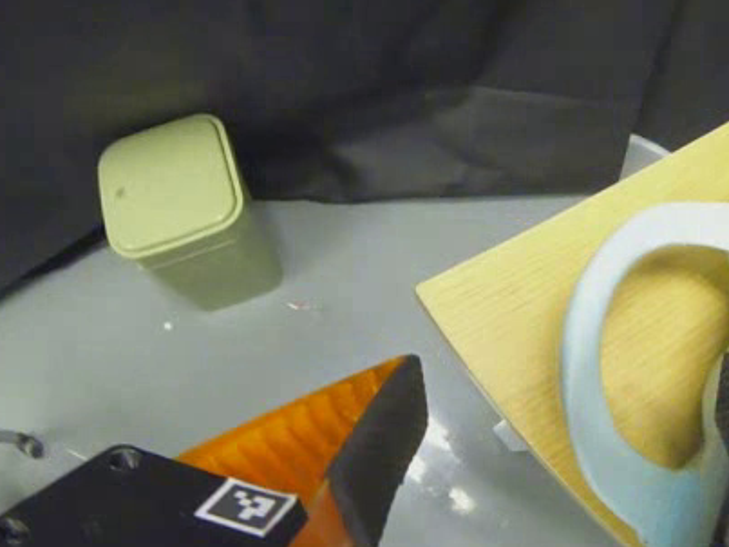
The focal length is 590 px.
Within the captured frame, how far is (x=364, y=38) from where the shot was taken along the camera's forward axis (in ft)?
2.323

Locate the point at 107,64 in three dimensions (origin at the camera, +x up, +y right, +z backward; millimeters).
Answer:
(264, -356, -662)

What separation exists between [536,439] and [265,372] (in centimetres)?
86.7

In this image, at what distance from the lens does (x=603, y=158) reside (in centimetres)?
96.5

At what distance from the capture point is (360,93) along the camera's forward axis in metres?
0.819

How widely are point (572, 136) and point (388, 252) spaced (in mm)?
409

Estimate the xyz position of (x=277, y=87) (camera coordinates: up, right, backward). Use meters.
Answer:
(0.279, -0.133, -0.772)

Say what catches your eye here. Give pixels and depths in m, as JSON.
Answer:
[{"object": "bin", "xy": [187, 205], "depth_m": 0.811}, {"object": "handle", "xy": [621, 359], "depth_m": 0.220}, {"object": "floor", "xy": [297, 321], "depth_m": 1.053}]

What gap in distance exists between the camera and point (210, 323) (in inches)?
42.55

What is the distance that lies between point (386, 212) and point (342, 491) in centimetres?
100.0

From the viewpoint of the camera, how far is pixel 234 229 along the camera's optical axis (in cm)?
81.4

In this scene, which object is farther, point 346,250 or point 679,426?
point 346,250

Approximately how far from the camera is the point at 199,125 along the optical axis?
838mm

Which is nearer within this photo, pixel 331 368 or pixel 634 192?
pixel 634 192

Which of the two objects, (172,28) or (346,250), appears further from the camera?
(346,250)

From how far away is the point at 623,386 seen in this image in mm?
216

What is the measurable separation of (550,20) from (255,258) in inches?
24.22

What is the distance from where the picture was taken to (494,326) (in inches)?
9.29
